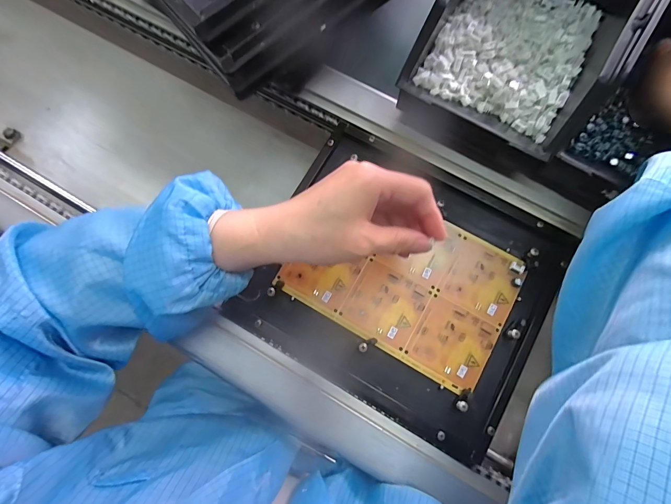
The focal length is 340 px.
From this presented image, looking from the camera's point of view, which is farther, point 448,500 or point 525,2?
point 525,2

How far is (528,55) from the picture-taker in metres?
0.34

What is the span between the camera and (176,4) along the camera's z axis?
0.848ft

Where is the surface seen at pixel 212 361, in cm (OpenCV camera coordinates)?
(-11.2, 10.0, 31.1)

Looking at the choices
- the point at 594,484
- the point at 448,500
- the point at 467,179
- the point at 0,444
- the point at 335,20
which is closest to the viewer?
the point at 594,484

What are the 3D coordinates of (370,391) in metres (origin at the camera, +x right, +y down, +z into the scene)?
(0.033, 0.129, 0.315)

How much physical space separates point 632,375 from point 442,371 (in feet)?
0.50

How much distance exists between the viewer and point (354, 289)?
1.099 feet

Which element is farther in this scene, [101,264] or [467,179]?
[467,179]

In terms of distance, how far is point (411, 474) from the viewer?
0.29 m

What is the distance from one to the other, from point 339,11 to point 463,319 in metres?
0.31

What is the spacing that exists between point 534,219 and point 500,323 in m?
0.11

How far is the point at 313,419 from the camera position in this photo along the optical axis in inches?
12.43

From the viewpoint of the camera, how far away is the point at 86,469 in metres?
0.22

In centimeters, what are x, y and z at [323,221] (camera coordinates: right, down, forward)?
(-0.8, -2.0, 22.1)

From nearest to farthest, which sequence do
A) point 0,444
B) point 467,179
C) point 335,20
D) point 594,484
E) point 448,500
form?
point 594,484 < point 0,444 < point 448,500 < point 335,20 < point 467,179

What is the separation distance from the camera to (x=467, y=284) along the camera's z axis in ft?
1.09

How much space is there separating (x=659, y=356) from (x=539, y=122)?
22.8 centimetres

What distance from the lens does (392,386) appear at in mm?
314

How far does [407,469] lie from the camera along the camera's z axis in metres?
0.29

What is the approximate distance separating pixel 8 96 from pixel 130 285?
0.56 m

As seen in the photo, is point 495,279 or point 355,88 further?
point 355,88

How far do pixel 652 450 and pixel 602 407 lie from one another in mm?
31
